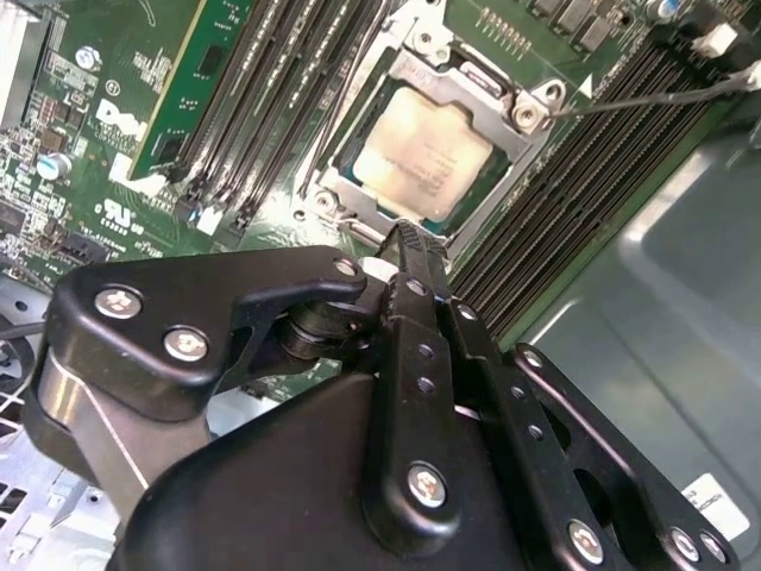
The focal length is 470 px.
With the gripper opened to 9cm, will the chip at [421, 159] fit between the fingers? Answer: yes
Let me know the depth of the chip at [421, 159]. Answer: about 18.0cm
